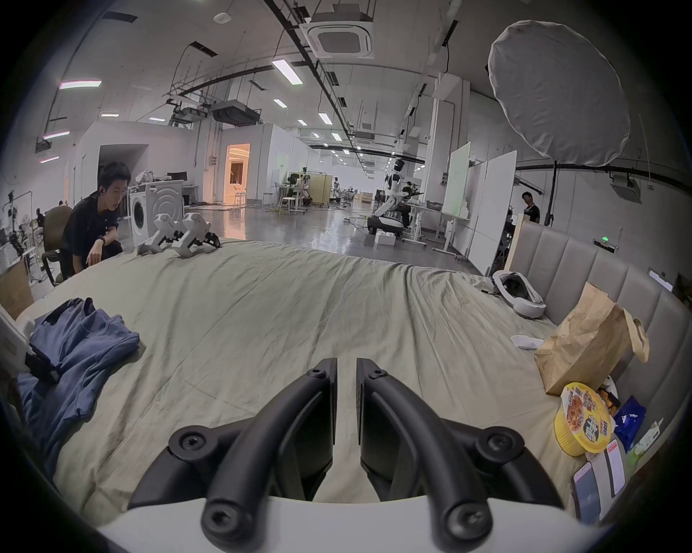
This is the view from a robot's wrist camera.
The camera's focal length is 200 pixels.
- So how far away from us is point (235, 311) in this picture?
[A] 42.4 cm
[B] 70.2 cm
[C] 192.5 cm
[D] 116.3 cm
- A
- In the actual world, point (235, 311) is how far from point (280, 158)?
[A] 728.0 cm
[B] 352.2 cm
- A
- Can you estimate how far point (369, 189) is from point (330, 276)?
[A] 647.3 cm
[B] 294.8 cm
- A
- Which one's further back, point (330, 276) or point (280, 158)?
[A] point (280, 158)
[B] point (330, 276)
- A
